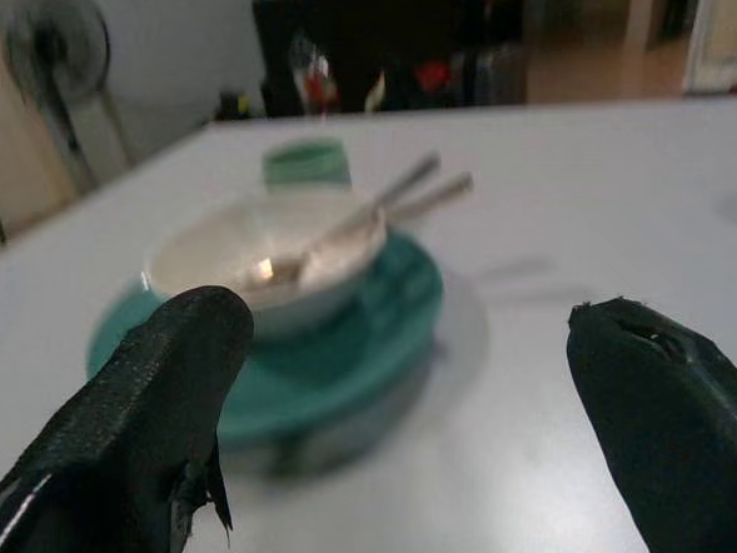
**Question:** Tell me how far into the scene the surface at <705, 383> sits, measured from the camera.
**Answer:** 6.7 centimetres

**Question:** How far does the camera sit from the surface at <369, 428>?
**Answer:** 27.3 centimetres

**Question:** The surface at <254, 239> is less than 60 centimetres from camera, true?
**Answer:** yes

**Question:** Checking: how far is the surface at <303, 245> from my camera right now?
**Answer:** 37.7 centimetres

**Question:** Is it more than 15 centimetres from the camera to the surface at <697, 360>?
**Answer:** no

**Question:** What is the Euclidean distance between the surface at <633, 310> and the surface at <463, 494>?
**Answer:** 17.5 centimetres

